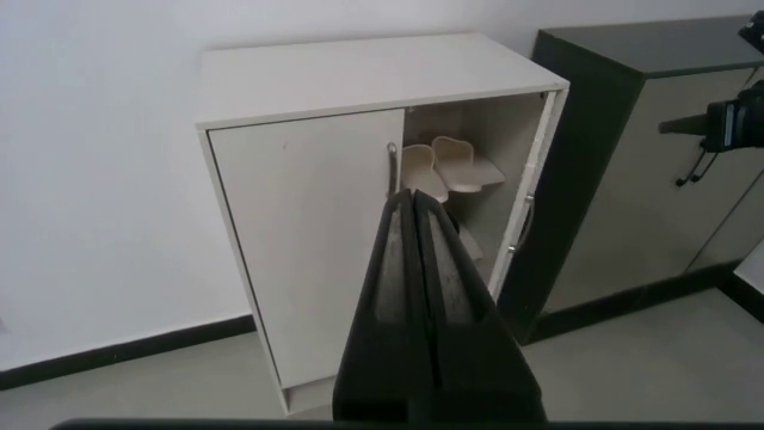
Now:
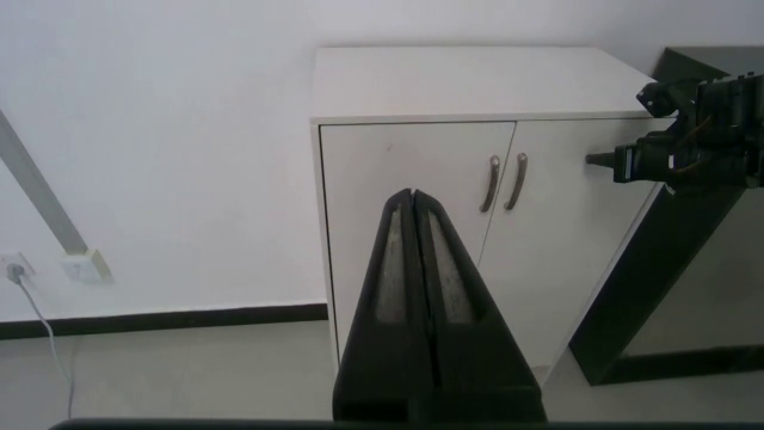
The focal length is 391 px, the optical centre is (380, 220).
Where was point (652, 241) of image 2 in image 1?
[551, 207]
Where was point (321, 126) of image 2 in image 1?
[209, 130]
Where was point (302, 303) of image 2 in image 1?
[229, 318]
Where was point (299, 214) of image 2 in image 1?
[213, 225]
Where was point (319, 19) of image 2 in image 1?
[201, 21]
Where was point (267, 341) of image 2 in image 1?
[200, 361]
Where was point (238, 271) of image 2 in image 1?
[155, 294]
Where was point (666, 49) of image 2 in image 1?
[540, 31]
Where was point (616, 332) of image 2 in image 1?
[534, 294]
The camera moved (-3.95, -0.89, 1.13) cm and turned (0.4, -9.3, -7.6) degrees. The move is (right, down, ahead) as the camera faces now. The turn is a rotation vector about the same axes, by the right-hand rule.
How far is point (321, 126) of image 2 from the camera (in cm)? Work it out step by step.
In image 1: (209, 130)
Lens distortion: small
Corrected for the turn = (209, 130) rotated by (-0.4, 9.3, 7.6) degrees = (292, 121)
Shift in x = 292 − 321 = -29 px
Pixels from centre = 292 − 380 = -88 px
Depth = (focal length × move right − pixels from centre × move ahead) / shift = (391 × (-3.95) − (-88) × 1.13) / (-29) = (-1544.45 − (-99.44)) / (-29) = -1445.01 / (-29) = 49.8 cm
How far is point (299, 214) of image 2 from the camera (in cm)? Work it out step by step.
In image 1: (213, 225)
Lens distortion: small
Corrected for the turn = (213, 225) rotated by (-0.4, 9.3, 7.6) degrees = (284, 210)
Shift in x = 284 − 299 = -15 px
Pixels from centre = 284 − 380 = -96 px
Depth = (focal length × move right − pixels from centre × move ahead) / shift = (391 × (-3.95) − (-96) × 1.13) / (-15) = (-1544.45 − (-108.48)) / (-15) = -1435.97 / (-15) = 95.7 cm
